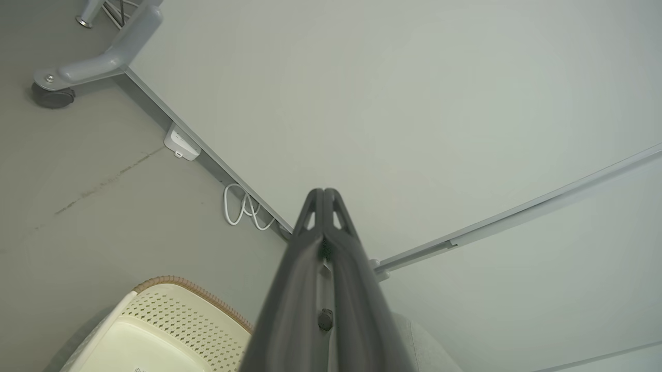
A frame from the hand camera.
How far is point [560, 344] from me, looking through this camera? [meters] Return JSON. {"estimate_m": 1.176}
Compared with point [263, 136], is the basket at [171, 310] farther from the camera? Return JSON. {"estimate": false}
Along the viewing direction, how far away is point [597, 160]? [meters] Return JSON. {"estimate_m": 0.664}
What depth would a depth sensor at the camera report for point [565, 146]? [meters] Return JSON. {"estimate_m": 0.653}
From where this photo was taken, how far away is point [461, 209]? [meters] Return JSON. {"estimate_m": 0.778}
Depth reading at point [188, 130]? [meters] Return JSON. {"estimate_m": 0.682}
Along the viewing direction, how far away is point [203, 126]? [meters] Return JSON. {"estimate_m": 0.676}
